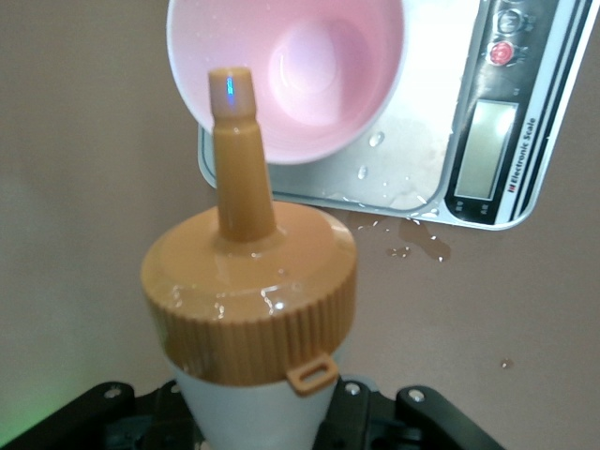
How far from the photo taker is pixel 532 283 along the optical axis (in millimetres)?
241

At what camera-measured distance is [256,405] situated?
8.1 centimetres

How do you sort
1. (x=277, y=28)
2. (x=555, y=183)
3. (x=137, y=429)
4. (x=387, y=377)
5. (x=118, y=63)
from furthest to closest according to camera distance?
(x=387, y=377)
(x=118, y=63)
(x=555, y=183)
(x=277, y=28)
(x=137, y=429)

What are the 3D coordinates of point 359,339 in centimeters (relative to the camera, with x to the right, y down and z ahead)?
(4.4, 8.7, 27.9)

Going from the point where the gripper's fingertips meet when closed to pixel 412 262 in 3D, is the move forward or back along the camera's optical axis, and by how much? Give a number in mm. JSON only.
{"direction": "forward", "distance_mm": 89}

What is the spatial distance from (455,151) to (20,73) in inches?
12.04

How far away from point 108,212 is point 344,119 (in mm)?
208

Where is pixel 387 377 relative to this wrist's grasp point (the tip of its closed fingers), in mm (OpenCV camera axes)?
(78, 59, 120)

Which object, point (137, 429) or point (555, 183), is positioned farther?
point (555, 183)

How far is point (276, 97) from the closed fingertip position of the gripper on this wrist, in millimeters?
130

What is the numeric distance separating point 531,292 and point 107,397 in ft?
0.829

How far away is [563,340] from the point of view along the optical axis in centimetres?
24.9

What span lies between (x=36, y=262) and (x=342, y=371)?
0.280 meters

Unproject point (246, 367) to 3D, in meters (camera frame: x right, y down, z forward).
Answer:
(-0.012, 0.029, 0.075)

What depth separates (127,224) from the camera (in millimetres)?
286

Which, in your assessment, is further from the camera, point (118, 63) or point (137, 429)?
point (118, 63)

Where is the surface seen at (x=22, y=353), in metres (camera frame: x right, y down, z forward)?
(-0.276, 0.125, 0.353)

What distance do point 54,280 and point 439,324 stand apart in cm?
32.3

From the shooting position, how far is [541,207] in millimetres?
226

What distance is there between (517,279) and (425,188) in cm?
10.4

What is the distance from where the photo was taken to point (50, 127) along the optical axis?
0.894 ft

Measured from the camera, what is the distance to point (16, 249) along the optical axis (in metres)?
0.314

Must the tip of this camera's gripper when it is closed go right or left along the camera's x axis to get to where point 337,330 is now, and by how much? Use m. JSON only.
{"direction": "right", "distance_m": 0.020}

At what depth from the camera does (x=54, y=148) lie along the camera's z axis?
0.277m

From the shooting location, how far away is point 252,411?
0.269 ft

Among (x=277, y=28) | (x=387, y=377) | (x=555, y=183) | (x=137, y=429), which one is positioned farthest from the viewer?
(x=387, y=377)

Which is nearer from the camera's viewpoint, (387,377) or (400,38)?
(400,38)
